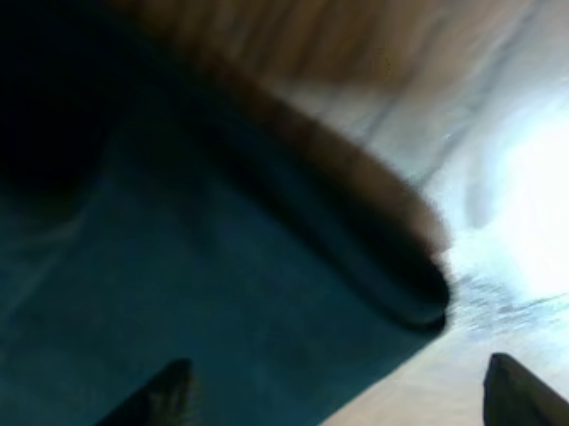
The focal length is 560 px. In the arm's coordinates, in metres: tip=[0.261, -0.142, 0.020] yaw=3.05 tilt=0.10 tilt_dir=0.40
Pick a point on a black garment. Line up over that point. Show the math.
Black garment: at (67, 234)
Going straight down, the gripper lands at: (349, 289)
Error right in the image ≈ -0.064 m
Error up in the image ≈ 0.010 m
Image right, in the arm's axes = (cos(yaw), sin(yaw)) = (cos(3.05), sin(3.05)) = (-0.996, 0.091)
Image up, in the arm's axes = (-sin(yaw), cos(yaw)) = (-0.091, -0.996)
Move = error right × image right + error up × image up = -0.064 × (-0.996, 0.091) + 0.010 × (-0.091, -0.996) = (0.063, -0.016) m
New position = tip + move = (0.261, -0.142) + (0.063, -0.016) = (0.324, -0.158) m
Length of the move = √(0.063² + (-0.016)²) = 0.065 m
Lined up to begin with (within 0.02 m)? 0.065 ≥ 0.02, so no
